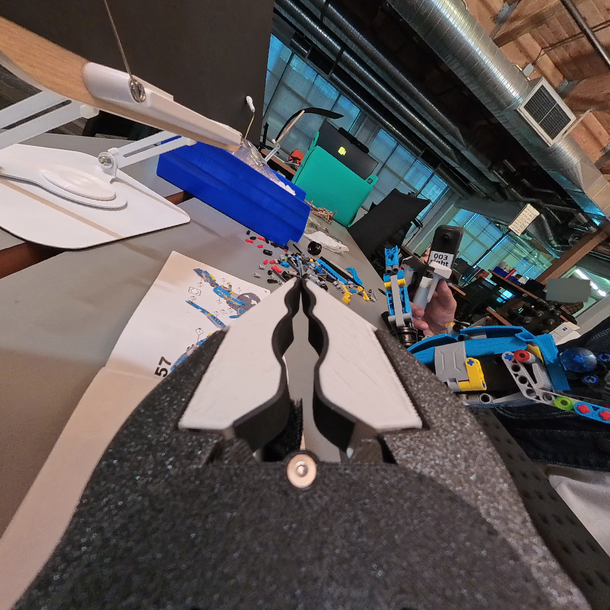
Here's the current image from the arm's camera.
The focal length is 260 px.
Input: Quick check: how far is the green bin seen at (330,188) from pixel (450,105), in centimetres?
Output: 501.3 centimetres
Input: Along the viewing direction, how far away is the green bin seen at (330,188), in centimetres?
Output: 141.7 centimetres
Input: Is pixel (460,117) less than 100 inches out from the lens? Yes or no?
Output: no
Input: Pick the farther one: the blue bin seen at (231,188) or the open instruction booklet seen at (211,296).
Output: the blue bin
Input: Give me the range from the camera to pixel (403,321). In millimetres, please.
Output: 279 millimetres
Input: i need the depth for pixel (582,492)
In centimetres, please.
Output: 32.7 centimetres
